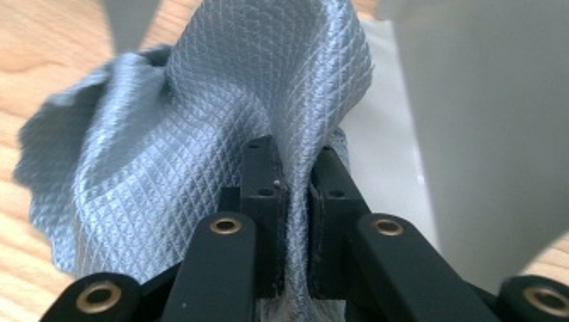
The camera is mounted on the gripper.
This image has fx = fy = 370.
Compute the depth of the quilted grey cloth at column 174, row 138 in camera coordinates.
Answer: That's 9.8 cm.
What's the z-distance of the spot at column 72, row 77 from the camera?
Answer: It's roughly 12.7 cm from the lens.
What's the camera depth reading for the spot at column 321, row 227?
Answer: That's 7.8 cm.
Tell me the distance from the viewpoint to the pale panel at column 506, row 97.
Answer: Approximately 15.9 cm.
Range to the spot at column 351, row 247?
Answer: It's roughly 7.4 cm from the lens.
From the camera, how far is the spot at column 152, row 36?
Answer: It's about 14.1 cm away.
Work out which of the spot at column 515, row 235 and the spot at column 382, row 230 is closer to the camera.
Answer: Closer: the spot at column 382, row 230
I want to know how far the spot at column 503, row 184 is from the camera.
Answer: Around 13.8 cm.
